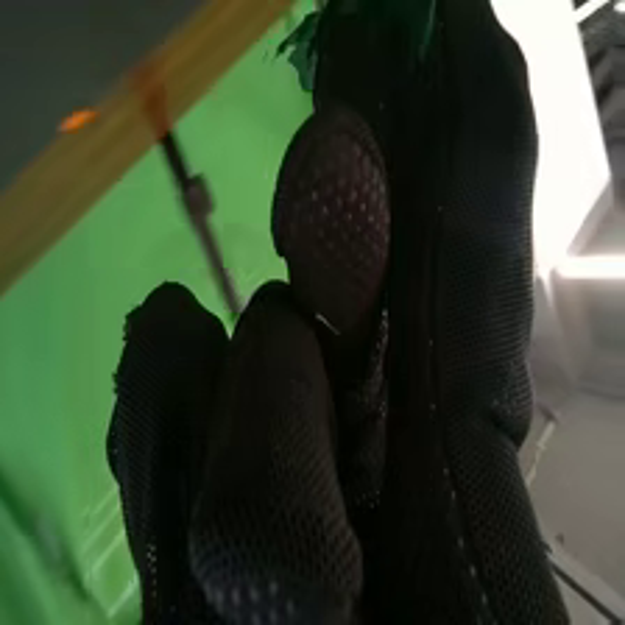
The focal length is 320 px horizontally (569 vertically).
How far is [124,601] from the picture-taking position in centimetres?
115.2

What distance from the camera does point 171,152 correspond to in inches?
15.19

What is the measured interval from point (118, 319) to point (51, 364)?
22.4 centimetres

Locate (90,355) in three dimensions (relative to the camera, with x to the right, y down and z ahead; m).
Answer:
(-0.795, 0.091, 1.105)

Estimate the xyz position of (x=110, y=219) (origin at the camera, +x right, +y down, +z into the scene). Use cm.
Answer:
(-72.3, -18.1, 110.2)

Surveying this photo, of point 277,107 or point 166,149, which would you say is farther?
point 277,107

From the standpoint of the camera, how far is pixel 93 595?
1.127 m

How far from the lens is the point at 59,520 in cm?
109.8

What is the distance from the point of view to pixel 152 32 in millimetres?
239

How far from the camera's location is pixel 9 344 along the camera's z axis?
103.6 centimetres

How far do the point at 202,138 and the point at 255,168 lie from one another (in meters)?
0.203

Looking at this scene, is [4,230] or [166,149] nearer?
[4,230]

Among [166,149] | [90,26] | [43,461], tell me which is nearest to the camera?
[90,26]

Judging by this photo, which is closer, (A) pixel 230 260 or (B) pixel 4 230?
(B) pixel 4 230

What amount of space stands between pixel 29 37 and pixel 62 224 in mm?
184

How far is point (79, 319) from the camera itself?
1090 millimetres

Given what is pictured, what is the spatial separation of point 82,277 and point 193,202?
3.142 feet

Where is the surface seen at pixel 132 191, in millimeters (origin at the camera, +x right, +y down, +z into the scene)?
(-653, -239, 1118)

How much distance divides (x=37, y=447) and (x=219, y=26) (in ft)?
4.029

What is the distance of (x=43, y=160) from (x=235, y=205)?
989mm

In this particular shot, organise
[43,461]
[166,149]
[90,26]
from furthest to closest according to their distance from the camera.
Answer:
[43,461] > [166,149] > [90,26]

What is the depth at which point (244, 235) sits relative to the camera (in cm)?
122.2

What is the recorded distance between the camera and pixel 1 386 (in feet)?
3.395
